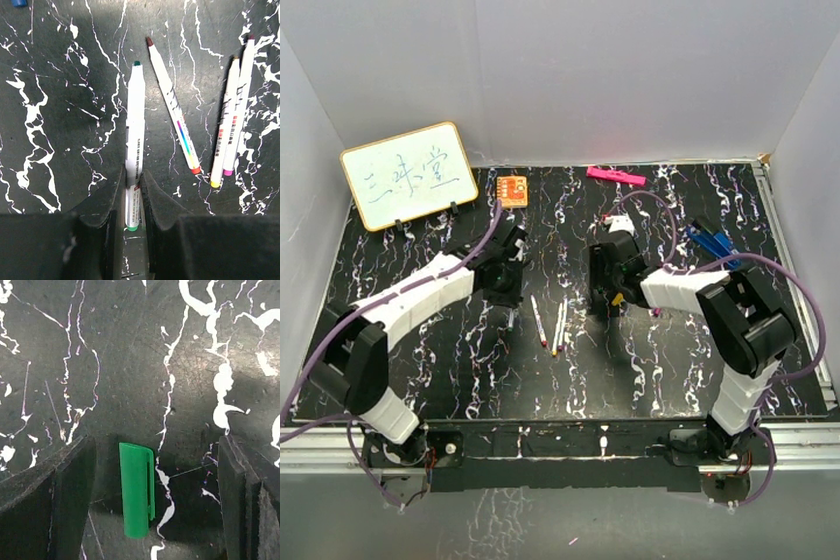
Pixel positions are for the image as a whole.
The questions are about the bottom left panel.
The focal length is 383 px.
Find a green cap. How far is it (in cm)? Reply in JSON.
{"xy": [137, 487], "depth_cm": 16.6}
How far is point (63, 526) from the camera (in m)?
0.099
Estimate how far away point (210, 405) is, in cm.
17.1
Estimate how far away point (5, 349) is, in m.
0.184
